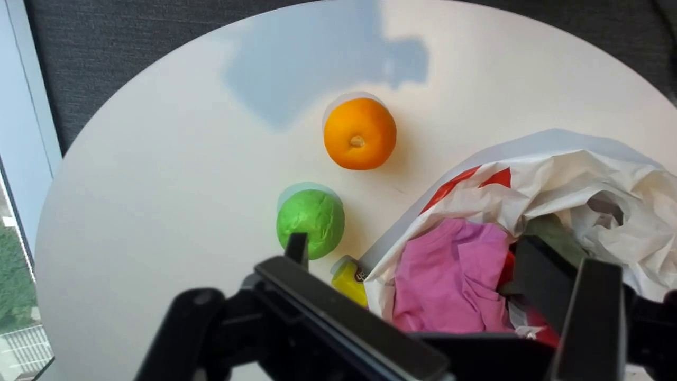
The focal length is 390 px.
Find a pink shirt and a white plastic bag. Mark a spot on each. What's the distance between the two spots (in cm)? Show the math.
Pink shirt: pixel (450, 270), depth ≈ 44.4 cm
White plastic bag: pixel (555, 185), depth ≈ 40.4 cm
Difference in the image plane ≈ 13.7 cm
Depth difference = 44.4 - 40.4 = 4.0 cm
Distance = √(difference in the image plane² + depth difference²) = √(13.7² + 4.0²) = 14.3 cm
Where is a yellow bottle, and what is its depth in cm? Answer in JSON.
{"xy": [347, 280], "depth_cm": 48.2}
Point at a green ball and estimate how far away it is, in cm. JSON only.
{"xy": [312, 220], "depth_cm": 41.4}
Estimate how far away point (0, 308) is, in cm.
183.3
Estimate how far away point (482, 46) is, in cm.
39.6
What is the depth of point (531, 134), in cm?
42.5
